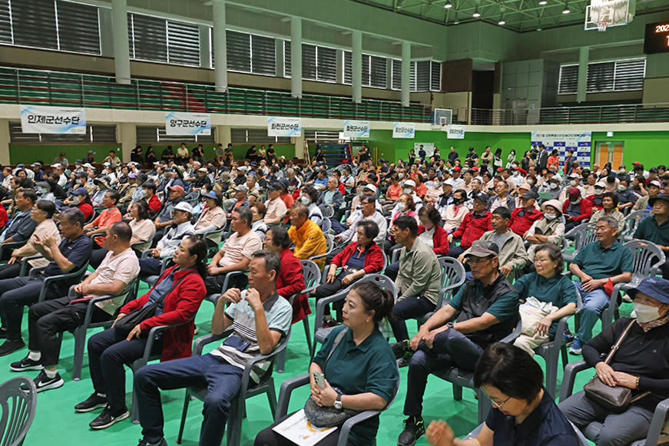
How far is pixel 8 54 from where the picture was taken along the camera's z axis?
16.4 meters

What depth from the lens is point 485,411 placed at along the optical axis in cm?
311

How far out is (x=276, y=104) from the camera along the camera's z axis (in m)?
20.0

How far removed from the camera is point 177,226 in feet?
19.9

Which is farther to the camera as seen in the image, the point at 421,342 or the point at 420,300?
the point at 420,300

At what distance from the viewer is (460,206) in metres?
7.28

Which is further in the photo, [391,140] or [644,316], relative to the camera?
[391,140]

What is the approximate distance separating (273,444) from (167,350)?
4.56ft

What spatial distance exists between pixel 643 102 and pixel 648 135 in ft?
12.8

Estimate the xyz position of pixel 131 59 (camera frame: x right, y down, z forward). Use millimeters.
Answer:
(-7883, -6377, 18915)

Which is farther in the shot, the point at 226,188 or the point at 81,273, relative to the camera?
the point at 226,188

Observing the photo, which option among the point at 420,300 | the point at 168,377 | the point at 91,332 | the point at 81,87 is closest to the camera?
the point at 168,377

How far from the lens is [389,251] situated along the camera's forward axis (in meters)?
6.81

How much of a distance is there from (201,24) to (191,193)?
518 inches

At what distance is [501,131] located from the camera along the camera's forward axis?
26.5 metres

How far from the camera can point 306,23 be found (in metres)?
23.0

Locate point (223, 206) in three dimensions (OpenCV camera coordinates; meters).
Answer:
(-2.18, -0.32, 9.53)

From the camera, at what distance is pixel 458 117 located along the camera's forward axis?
27323 millimetres

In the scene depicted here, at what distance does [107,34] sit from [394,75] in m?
15.6

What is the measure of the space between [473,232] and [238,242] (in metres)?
3.00

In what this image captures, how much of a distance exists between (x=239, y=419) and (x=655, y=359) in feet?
7.61

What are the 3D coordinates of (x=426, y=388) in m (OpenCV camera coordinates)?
(0.76, 1.36, 3.92)

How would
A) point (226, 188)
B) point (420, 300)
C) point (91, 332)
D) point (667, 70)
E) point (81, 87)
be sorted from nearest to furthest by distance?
point (420, 300) → point (91, 332) → point (226, 188) → point (81, 87) → point (667, 70)
